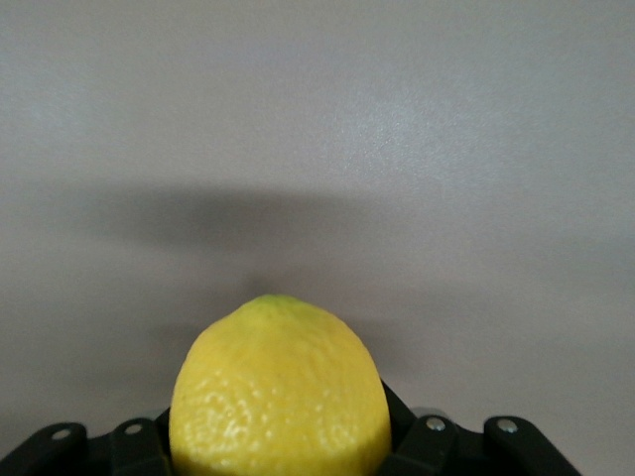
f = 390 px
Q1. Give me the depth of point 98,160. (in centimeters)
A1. Approx. 21.1cm

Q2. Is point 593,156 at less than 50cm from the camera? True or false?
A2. True

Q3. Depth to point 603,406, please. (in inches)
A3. Approx. 8.8in

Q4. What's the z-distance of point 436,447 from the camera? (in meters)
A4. Approx. 0.099m

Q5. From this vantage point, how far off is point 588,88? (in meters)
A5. Approx. 0.196m

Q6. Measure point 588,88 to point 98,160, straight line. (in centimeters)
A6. Approx. 26.4cm

